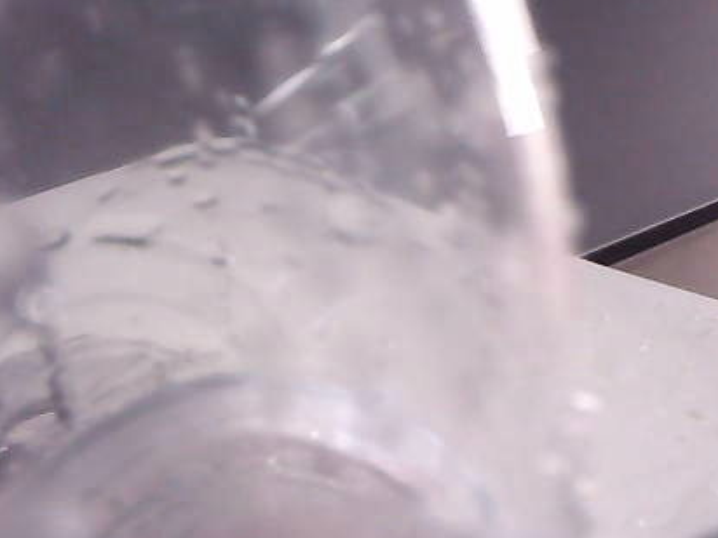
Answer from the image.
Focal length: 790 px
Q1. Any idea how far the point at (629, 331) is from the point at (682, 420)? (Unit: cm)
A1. That's roughly 6.1 centimetres.

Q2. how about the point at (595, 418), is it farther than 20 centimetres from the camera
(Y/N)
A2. Y.

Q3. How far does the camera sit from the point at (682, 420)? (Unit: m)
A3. Around 0.289 metres.

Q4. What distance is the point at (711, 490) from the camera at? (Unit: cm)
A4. 25.7 centimetres from the camera.

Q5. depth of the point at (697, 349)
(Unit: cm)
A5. That's 32.7 centimetres.

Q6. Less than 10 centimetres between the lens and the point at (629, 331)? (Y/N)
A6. N.

